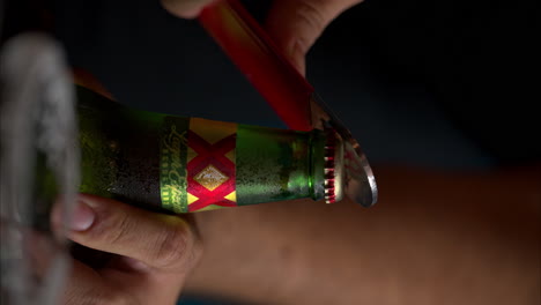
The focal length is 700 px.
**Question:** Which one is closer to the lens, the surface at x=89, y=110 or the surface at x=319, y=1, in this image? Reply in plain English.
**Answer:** Of the surface at x=89, y=110 and the surface at x=319, y=1, the one in front from the camera's view is the surface at x=89, y=110.

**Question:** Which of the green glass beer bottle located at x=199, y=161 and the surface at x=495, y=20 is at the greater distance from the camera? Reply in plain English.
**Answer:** Of the two, the green glass beer bottle located at x=199, y=161 and the surface at x=495, y=20, the farther is the surface at x=495, y=20.

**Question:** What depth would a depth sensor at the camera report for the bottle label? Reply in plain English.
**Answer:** From the viewpoint of this photo, the bottle label is 27.0 cm away.

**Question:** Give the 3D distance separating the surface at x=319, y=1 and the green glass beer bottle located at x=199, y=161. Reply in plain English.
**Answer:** As the crow flies, the surface at x=319, y=1 to the green glass beer bottle located at x=199, y=161 is 10.1 cm.

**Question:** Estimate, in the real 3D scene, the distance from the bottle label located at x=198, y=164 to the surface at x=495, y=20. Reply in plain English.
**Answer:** A straight line from the bottle label located at x=198, y=164 to the surface at x=495, y=20 would be 18.1 cm long.

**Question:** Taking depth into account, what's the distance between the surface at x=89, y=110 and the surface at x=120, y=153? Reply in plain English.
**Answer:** The direct distance between the surface at x=89, y=110 and the surface at x=120, y=153 works out to 2.3 cm.

